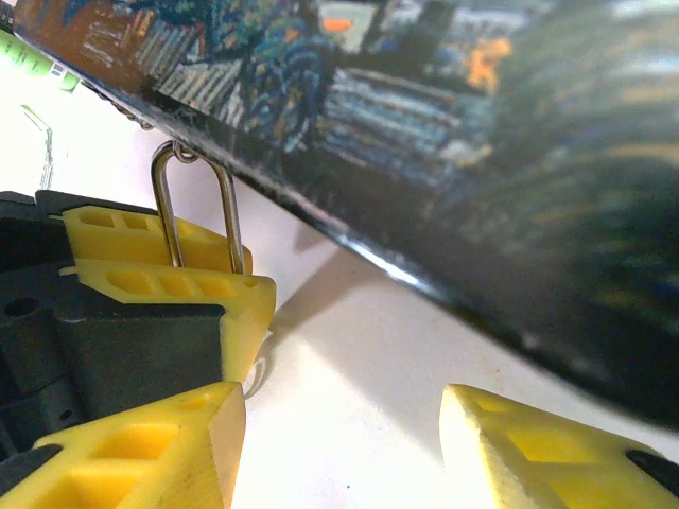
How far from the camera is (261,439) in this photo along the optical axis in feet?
0.499

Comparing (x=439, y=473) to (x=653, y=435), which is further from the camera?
(x=439, y=473)

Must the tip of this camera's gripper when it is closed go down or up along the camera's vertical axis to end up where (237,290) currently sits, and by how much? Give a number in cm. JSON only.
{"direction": "up", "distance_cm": 2.3}

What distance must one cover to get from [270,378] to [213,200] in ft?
0.310

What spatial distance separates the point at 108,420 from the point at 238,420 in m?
0.026

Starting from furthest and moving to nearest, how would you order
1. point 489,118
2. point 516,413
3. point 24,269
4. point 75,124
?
point 75,124
point 24,269
point 516,413
point 489,118

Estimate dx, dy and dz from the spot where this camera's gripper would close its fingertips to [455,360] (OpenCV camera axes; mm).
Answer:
(31, -5, 19)

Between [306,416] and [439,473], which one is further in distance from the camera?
[306,416]

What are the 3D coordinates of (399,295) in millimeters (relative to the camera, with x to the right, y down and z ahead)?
(19, 13, 128)

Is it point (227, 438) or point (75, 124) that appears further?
point (75, 124)

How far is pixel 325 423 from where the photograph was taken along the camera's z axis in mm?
136

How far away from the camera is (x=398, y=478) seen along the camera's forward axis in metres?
0.116

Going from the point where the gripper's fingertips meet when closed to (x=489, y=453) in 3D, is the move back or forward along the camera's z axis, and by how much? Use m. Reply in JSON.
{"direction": "back", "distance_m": 0.028}

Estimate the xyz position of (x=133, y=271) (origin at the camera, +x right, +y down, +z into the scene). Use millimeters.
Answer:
(-54, 5, 111)

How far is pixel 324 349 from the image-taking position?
0.467 ft

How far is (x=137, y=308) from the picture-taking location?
0.323 feet

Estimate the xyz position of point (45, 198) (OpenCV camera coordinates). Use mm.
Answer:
(-91, -17, 129)

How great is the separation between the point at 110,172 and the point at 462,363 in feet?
0.936

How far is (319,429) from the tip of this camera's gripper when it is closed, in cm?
5.0

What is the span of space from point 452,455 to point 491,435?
21 mm

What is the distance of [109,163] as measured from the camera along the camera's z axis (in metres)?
0.303

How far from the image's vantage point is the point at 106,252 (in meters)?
0.129

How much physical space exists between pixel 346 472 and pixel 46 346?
8.9 cm

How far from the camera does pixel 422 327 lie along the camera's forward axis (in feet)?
0.397

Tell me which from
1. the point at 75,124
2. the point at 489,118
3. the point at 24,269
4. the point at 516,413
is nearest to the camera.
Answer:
the point at 489,118

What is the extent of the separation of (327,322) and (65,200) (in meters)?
0.095

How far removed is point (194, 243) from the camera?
0.477ft
